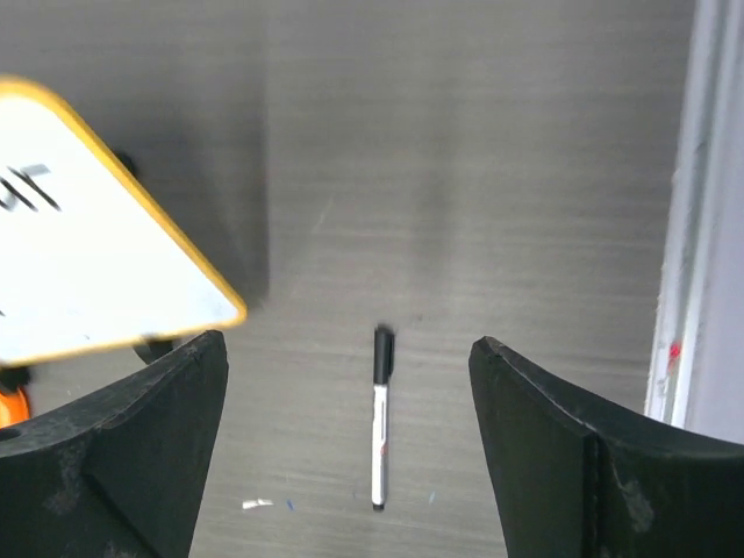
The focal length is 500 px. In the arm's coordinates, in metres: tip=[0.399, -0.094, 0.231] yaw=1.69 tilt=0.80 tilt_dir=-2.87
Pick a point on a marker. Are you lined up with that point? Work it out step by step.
Marker: pixel (383, 334)
Going straight down, the gripper lands at: (399, 283)
Offset right in the image ≈ -0.012 m
Offset up in the image ≈ -0.038 m
Image right, in the arm's axes = (cos(yaw), sin(yaw)) = (cos(1.69), sin(1.69)) = (-0.119, 0.993)
Image up, in the arm's axes = (-sin(yaw), cos(yaw)) = (-0.993, -0.119)
Move = offset right · image right + offset up · image up = -0.012 · (-0.119, 0.993) + (-0.038) · (-0.993, -0.119) = (0.039, -0.007) m
Target = tip + move = (0.399, -0.094) + (0.039, -0.007) = (0.438, -0.101) m
Length of the move = √(0.039² + (-0.007)²) = 0.040 m
Lined up (within 0.02 m)? 0.040 ≥ 0.02, so no
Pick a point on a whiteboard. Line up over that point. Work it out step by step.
Whiteboard: pixel (36, 266)
Going straight down, the gripper lands at: (399, 283)
Offset right in the image ≈ -0.211 m
Offset up in the image ≈ 0.016 m
Image right, in the arm's axes = (cos(yaw), sin(yaw)) = (cos(1.69), sin(1.69)) = (-0.119, 0.993)
Image up, in the arm's axes = (-sin(yaw), cos(yaw)) = (-0.993, -0.119)
Move = offset right · image right + offset up · image up = -0.211 · (-0.119, 0.993) + 0.016 · (-0.993, -0.119) = (0.009, -0.211) m
Target = tip + move = (0.399, -0.094) + (0.009, -0.211) = (0.408, -0.305) m
Length of the move = √(0.009² + (-0.211)²) = 0.211 m
Already lined up (within 0.02 m)? 0.211 ≥ 0.02, so no
